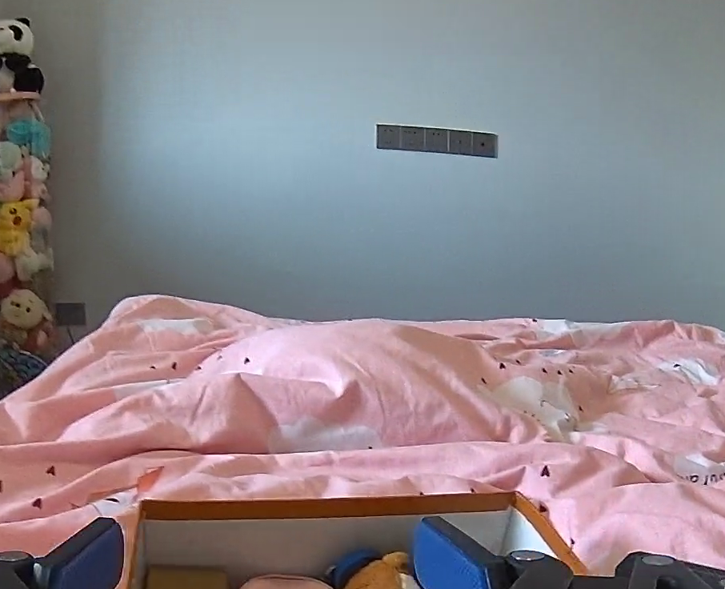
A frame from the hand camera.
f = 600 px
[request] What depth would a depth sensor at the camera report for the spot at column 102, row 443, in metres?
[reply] 0.60
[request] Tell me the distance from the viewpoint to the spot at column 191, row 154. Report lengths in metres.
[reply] 2.05
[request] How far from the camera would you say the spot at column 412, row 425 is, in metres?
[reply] 0.73
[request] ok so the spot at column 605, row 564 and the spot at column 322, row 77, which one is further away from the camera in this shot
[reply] spot at column 322, row 77
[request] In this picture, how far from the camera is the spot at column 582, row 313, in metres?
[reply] 2.22
